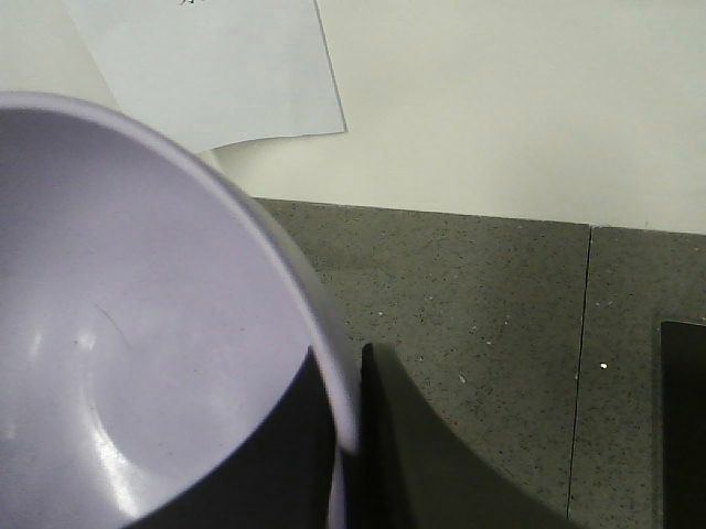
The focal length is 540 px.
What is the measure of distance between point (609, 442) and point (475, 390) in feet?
0.332

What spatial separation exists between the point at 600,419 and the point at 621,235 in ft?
0.619

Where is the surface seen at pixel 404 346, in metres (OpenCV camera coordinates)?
(0.045, 0.088, 0.492)

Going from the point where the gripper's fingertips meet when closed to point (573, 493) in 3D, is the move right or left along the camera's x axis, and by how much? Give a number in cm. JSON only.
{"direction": "right", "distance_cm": 15.3}

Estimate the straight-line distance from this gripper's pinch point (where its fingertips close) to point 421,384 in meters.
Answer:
0.359

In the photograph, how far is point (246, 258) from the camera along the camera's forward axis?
0.131 m

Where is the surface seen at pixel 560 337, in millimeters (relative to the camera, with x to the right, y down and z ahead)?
(175, 75, 467)

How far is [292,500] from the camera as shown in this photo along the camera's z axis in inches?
2.50

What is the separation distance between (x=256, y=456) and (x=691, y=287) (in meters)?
0.500

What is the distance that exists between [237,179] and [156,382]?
1.828ft

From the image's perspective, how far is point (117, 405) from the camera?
157mm

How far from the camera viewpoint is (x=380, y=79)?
1.669 ft

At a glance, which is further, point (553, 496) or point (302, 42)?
point (302, 42)

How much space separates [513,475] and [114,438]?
327mm

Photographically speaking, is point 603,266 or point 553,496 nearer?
point 553,496

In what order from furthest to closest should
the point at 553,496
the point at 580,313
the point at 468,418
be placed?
the point at 580,313, the point at 468,418, the point at 553,496

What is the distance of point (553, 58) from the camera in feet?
1.427

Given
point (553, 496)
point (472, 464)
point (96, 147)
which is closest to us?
point (472, 464)

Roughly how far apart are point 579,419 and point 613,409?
27mm

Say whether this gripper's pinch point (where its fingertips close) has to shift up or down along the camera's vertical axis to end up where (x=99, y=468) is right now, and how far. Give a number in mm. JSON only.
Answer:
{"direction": "down", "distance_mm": 32}

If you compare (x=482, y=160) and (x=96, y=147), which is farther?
(x=482, y=160)

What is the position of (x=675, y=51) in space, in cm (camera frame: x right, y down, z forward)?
(23.1, -14.2, 39.8)

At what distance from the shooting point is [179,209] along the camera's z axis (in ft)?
0.438

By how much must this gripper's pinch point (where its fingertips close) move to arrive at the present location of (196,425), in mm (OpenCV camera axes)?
(-42, 18, 29)

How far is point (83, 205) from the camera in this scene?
140mm

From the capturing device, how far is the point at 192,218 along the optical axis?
0.437ft

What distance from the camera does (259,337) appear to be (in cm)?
13.7
